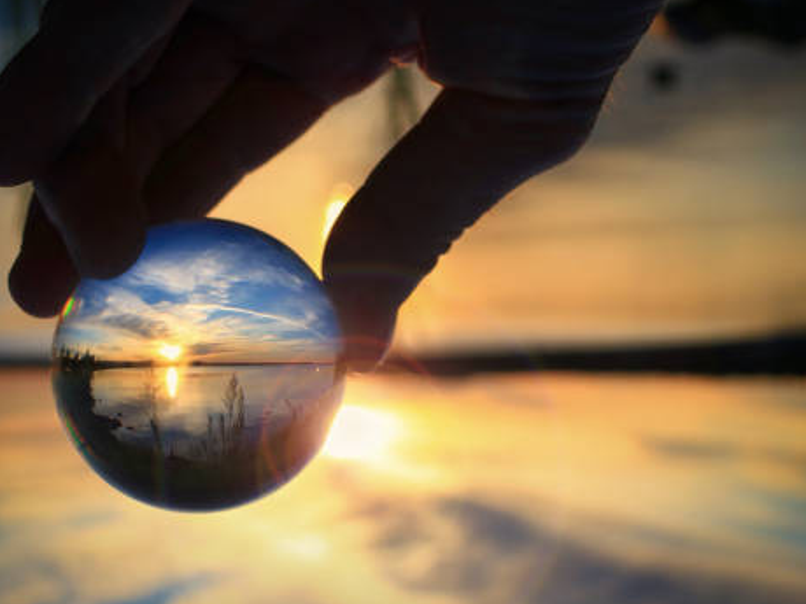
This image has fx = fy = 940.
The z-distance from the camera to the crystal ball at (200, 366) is 19 cm.
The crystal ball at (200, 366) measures 6 cm across.
